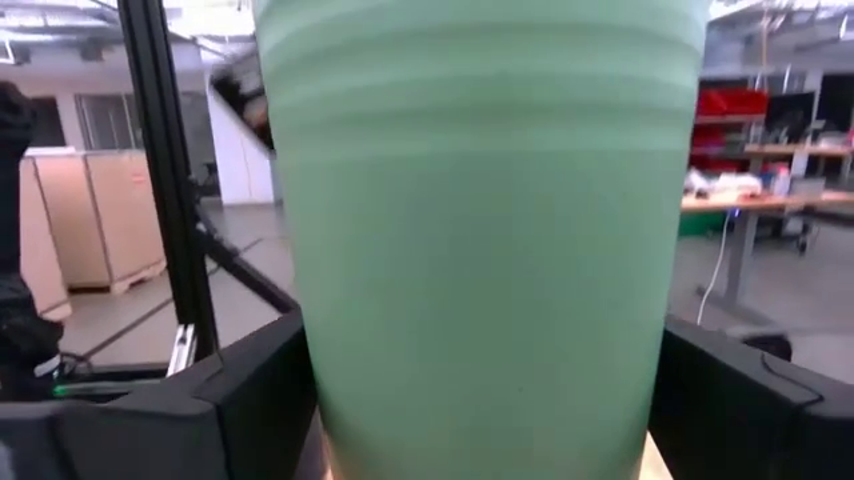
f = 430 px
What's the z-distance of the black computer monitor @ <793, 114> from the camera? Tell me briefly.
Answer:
Roughly 3.506 m from the viewpoint.
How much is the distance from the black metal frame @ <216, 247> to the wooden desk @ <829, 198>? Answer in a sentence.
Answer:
They're about 2.936 m apart.
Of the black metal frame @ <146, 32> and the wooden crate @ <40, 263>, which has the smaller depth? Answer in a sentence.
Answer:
The black metal frame is closer to the camera.
